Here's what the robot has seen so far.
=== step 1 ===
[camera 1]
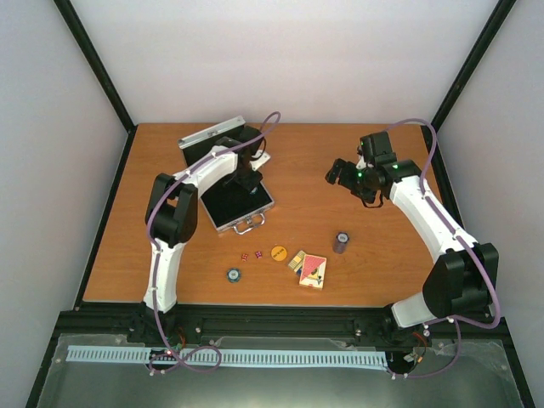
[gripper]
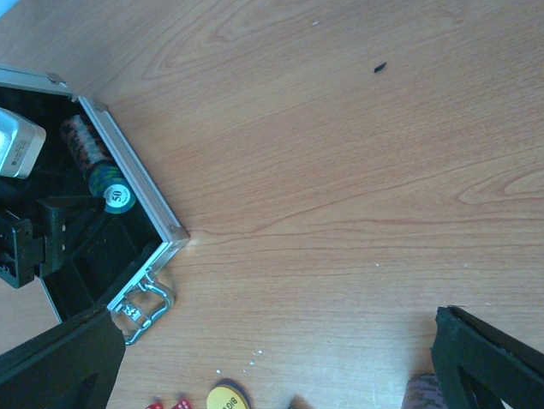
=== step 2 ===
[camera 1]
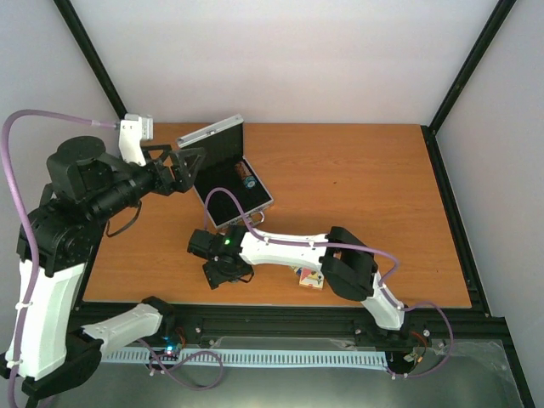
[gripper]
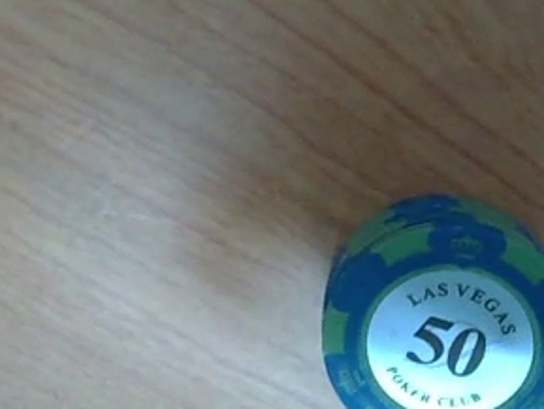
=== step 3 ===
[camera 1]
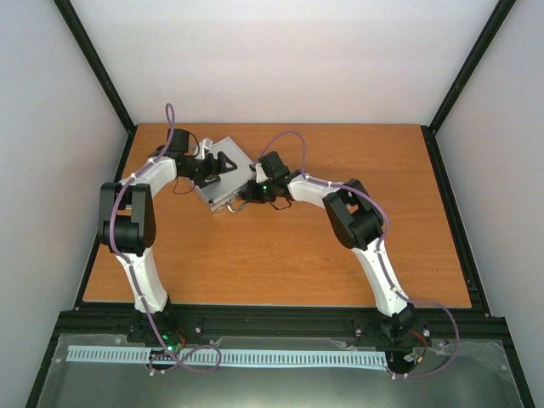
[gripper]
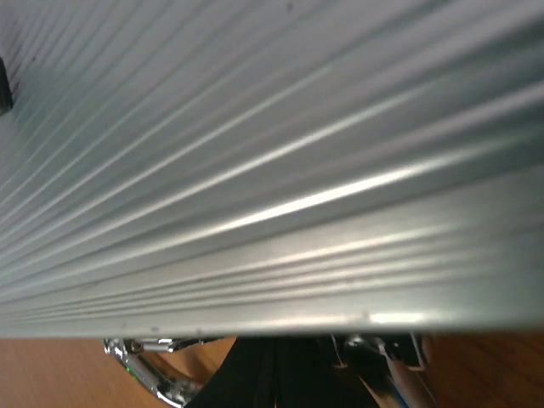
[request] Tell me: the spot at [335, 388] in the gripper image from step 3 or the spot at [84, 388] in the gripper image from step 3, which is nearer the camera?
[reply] The spot at [335, 388] in the gripper image from step 3.
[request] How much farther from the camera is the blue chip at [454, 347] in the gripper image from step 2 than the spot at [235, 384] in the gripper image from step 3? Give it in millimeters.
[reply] 61mm.
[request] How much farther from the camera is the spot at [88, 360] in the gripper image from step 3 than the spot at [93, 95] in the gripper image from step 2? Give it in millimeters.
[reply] 53mm.
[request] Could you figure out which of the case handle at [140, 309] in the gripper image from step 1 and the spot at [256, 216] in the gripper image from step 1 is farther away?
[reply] The case handle at [140, 309] in the gripper image from step 1.
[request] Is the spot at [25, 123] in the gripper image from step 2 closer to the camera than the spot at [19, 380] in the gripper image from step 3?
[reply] Yep.
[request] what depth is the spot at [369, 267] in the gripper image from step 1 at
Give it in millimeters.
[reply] 257mm.
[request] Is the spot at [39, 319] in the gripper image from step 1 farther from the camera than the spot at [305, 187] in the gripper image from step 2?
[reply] Yep.
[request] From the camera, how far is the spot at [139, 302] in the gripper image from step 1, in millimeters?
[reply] 377mm.
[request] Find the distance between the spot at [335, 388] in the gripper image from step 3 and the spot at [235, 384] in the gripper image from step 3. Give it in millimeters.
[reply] 16mm.
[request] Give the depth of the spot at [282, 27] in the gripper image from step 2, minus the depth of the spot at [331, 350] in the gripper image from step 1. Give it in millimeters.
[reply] -150mm.
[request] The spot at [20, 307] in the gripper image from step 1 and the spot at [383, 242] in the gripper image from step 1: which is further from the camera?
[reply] The spot at [20, 307] in the gripper image from step 1.
